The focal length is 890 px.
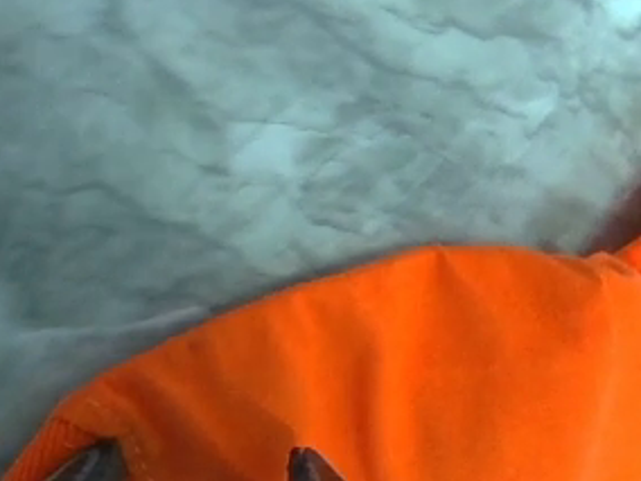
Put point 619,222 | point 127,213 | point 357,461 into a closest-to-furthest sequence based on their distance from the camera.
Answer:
point 127,213 < point 357,461 < point 619,222

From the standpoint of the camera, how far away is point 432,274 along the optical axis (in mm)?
166

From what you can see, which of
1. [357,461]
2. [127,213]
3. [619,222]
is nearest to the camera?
[127,213]

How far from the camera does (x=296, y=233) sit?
156 millimetres

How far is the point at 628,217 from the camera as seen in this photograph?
0.617 feet

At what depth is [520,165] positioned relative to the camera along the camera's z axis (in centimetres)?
17.4

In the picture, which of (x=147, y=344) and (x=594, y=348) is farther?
(x=594, y=348)

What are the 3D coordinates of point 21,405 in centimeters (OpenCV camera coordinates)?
(-4.9, 2.7, 13.9)

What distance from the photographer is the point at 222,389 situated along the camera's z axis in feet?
0.490

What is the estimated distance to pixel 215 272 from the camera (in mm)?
150

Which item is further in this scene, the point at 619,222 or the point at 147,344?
the point at 619,222

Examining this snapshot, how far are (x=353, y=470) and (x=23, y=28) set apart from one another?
3.72 inches

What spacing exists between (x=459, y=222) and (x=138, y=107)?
0.064m

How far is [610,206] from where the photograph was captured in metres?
0.186

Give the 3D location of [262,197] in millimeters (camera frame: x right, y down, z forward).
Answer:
(-10, -7, 152)

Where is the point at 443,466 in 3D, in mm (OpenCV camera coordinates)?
(24, 43, 168)

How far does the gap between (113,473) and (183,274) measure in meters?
0.035

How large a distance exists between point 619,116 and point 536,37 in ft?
0.085

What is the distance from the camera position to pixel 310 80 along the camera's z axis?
0.500 ft

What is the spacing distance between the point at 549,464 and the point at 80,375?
93 mm

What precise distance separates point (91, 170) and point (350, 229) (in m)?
0.048

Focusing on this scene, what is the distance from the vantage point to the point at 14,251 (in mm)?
135
